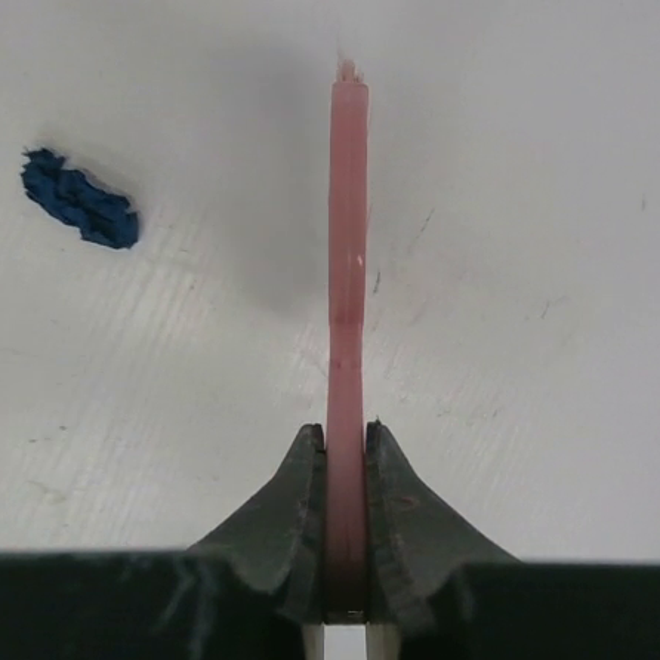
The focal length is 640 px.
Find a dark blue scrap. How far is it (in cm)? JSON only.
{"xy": [79, 203], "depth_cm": 30.9}
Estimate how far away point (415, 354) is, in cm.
35.9
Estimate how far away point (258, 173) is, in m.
0.324
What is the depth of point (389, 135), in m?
0.332
